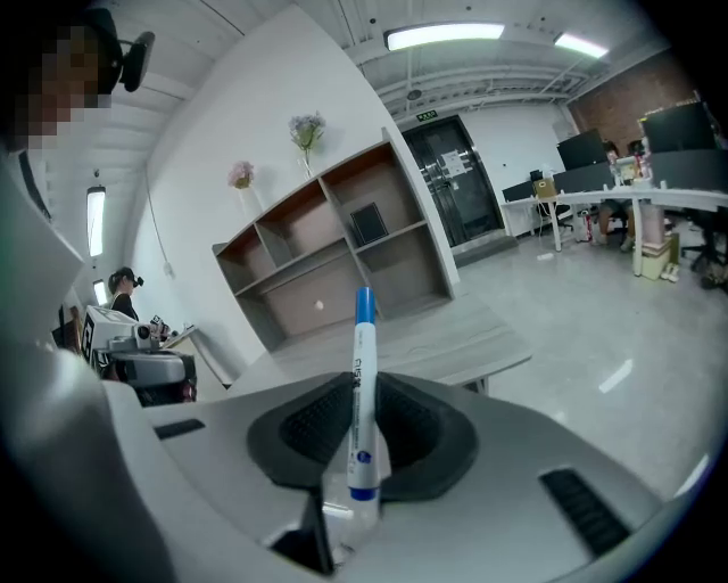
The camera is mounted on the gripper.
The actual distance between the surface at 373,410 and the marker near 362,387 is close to 16 mm.
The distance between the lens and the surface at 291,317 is 771 mm.
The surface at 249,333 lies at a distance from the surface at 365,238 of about 902 mm.
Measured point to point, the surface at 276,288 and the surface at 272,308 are 113 mm apart.
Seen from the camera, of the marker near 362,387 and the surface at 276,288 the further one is the surface at 276,288.
